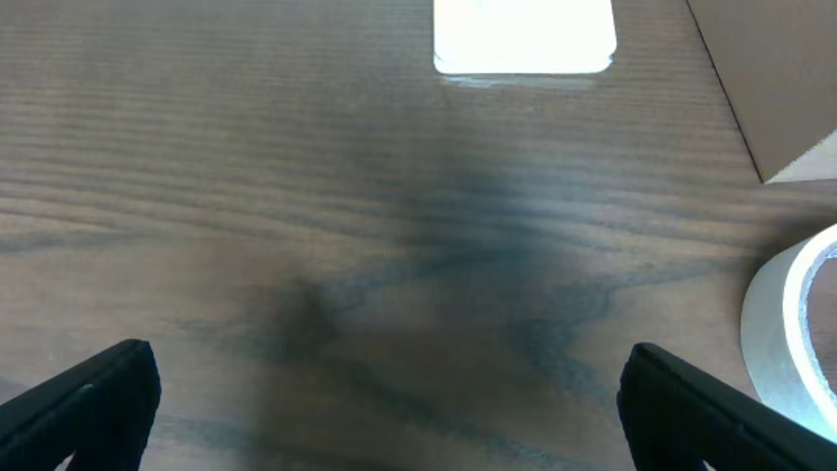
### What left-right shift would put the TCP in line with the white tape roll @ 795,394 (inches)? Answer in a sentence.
Measured left/right from the fingertips, the white tape roll @ 795,394 sits 4.9 in to the right.

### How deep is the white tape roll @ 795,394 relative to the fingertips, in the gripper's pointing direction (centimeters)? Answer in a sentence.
The forward distance from the fingertips along the tool axis to the white tape roll @ 795,394 is 3.7 cm.

